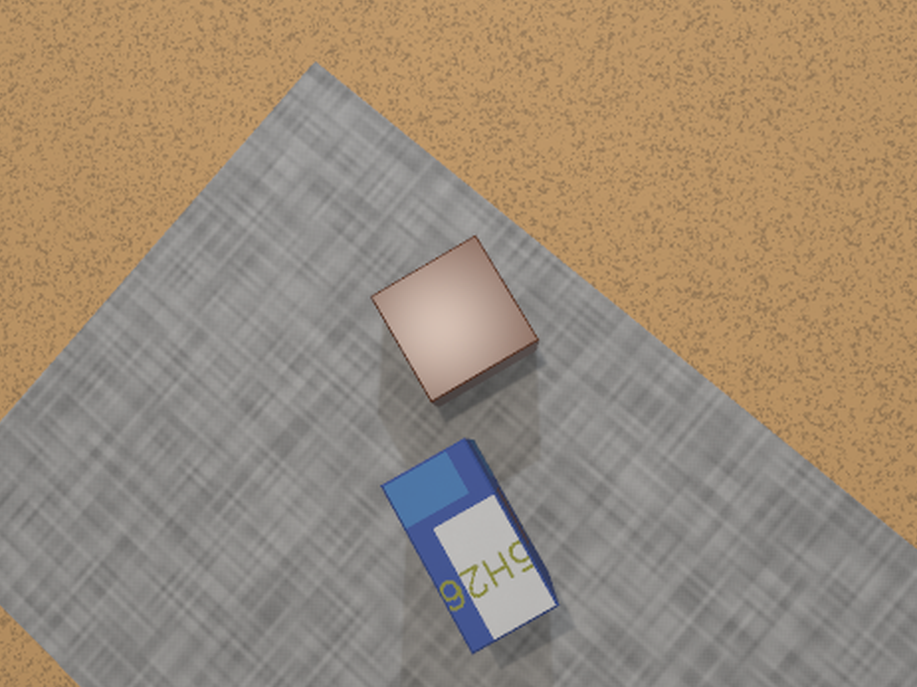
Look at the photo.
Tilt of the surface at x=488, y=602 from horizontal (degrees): 0
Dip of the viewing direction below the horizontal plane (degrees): 84
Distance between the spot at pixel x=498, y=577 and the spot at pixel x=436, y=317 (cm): 10.3
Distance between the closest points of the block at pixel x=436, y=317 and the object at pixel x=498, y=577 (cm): 1.8
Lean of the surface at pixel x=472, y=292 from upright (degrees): 90
